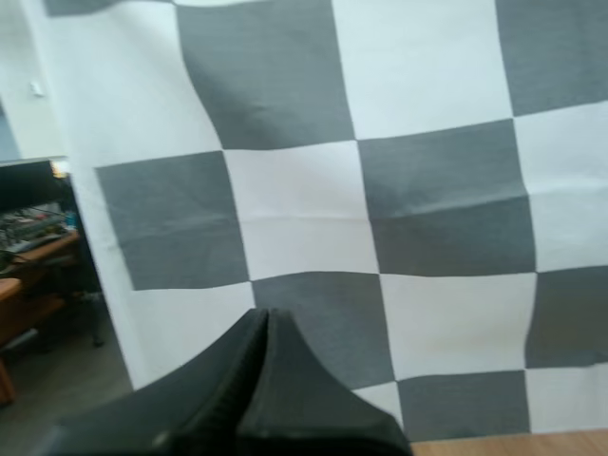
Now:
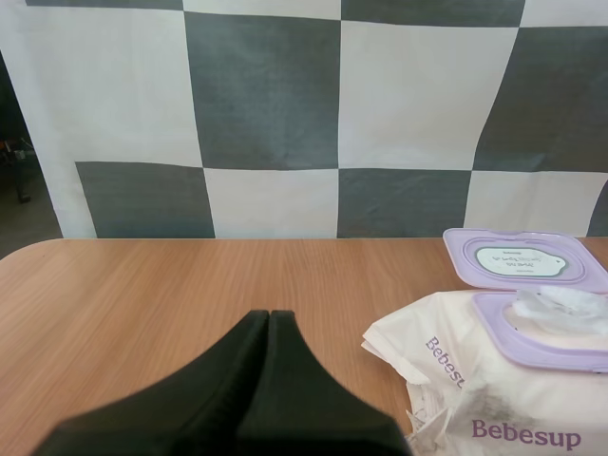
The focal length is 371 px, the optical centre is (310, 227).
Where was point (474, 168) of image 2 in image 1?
[527, 367]
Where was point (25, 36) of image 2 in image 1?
[129, 311]
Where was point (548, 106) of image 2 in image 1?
[586, 316]
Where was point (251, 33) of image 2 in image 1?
[305, 290]
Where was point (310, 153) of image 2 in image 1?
[368, 371]
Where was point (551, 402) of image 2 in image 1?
out of view
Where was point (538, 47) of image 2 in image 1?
[560, 278]
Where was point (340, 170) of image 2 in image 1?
[398, 382]
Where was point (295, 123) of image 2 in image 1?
[351, 349]
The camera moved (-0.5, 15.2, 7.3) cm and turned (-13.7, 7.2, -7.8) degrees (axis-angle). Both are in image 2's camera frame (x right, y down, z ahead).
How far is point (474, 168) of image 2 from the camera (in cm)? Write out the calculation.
Match in image 1: (527, 367)
Lens distortion: small
Without the rotation = (527, 367) rotated by (13.7, -7.2, 7.8) degrees = (445, 289)
Parallax in y = 289 - 168 = 121 px
Pixels from centre = 289 - 227 = 62 px
Depth = (focal length * move down - pixels from centre * move ahead) / parallax = (371 * 15.2 - 62 * 7.3) / 121 = (5639.2 - 452.6) / 121 = 5186.6 / 121 = 42.9 cm
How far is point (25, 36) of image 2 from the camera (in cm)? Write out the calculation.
Match in image 1: (129, 311)
Lens distortion: small
Without the rotation = (129, 311) rotated by (13.7, -7.2, 7.8) degrees = (67, 194)
Parallax in y = 194 - 36 = 158 px
Pixels from centre = 194 - 227 = -33 px
Depth = (focal length * move down - pixels from centre * move ahead) / parallax = (371 * 15.2 - (-33) * 7.3) / 158 = (5639.2 - (-240.9)) / 158 = 5880.1 / 158 = 37.2 cm
